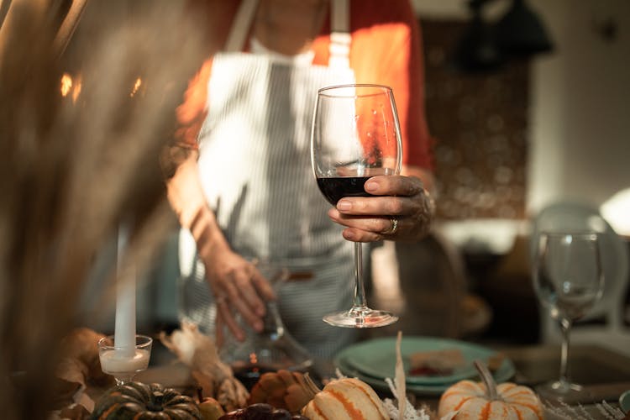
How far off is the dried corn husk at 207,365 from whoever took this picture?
around 111.4cm

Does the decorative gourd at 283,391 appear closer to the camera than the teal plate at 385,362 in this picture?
yes

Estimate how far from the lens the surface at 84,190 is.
around 61.1cm

